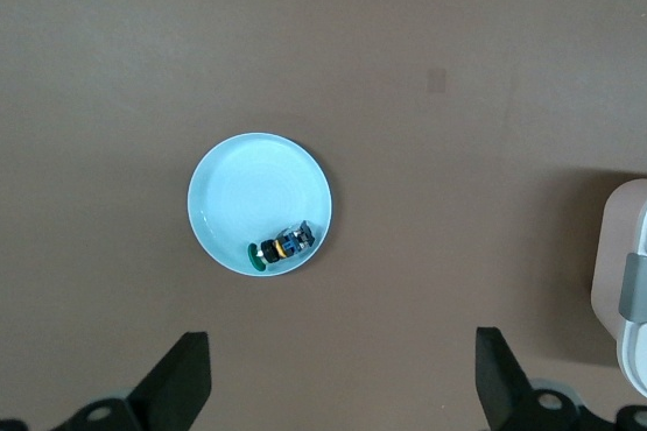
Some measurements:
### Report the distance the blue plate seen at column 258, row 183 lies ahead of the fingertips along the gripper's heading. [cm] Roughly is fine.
About 42cm, forward only.

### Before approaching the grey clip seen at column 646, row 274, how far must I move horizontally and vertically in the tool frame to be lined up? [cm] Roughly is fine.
It's 27cm right and 6cm down in the gripper's frame.

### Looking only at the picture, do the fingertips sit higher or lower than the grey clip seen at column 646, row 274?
In the picture, the fingertips appear lower than the grey clip seen at column 646, row 274.

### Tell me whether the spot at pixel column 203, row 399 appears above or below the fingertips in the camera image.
The spot at pixel column 203, row 399 appears below the fingertips in the camera image.

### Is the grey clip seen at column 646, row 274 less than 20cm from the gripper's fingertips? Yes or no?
No

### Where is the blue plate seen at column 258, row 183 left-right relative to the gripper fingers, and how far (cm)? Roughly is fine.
14cm left or so.

